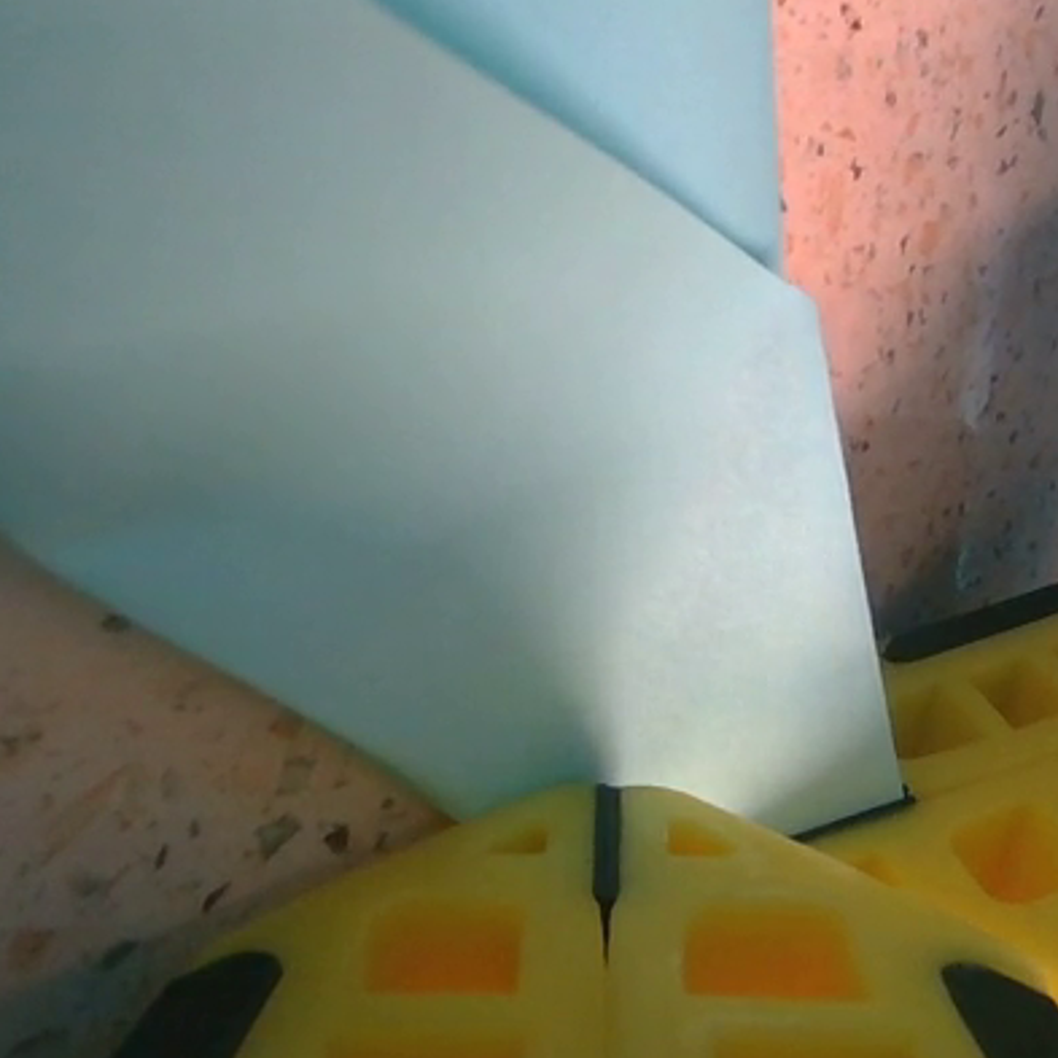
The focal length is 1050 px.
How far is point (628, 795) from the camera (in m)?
0.086
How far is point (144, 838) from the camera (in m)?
0.063
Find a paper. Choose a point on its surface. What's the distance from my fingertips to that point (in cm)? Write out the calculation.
Where the fingertips would meet: at (609, 841), depth ~ 9.3 cm
Paper: at (335, 364), depth ~ 5.7 cm
Forward = object depth - fingertip depth = 5.7 - 9.3 = -3.6 cm
Right of the fingertips ~ -1.5 cm
Down from the fingertips ~ -3.9 cm
Straight-line distance = sqrt(forward**2 + right**2 + down**2) = sqrt((-3.6)**2 + (-1.5)**2 + (-3.9)**2) = 5.5 cm
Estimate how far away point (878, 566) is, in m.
0.131
